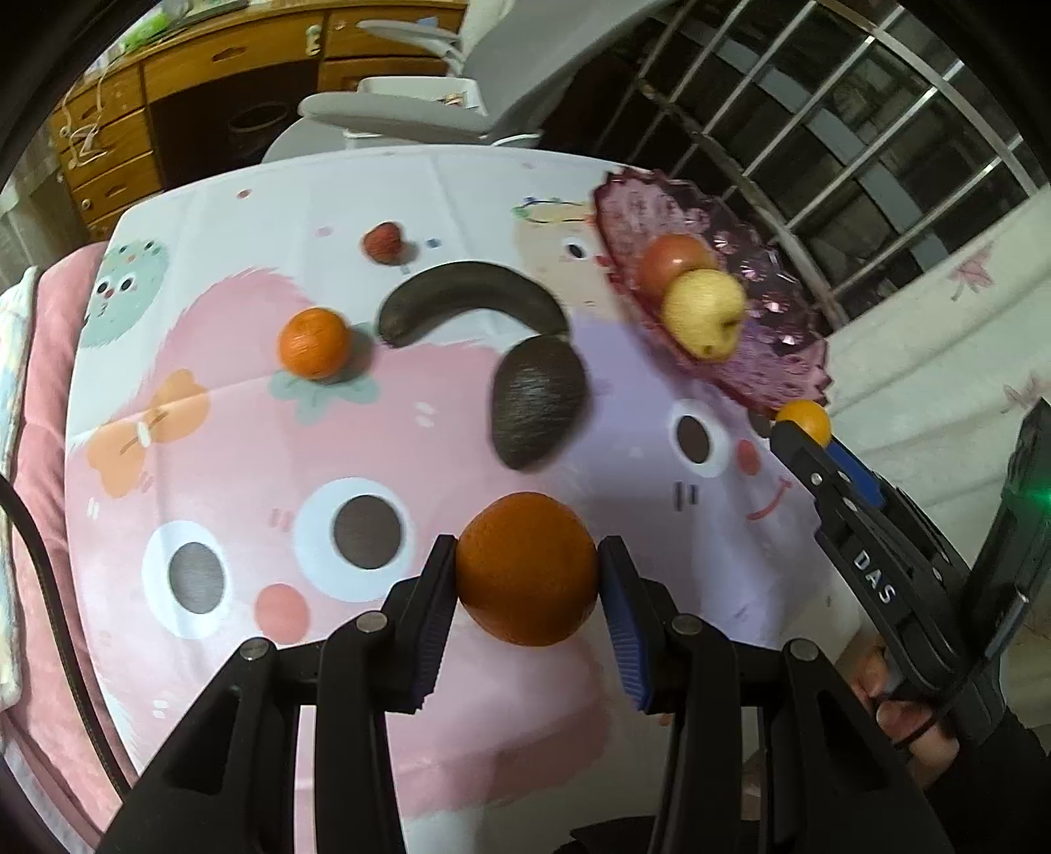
Where would the avocado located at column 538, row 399 be in the camera's coordinate system (x right, y down, z forward)? Give x, y, z in cm.
(0.8, -2.5, 21.2)
Estimate where the yellow pear is relative to the camera in 3D, returning x, y, z in cm with axes x right, y down, z forward.
(12.5, -9.7, 24.5)
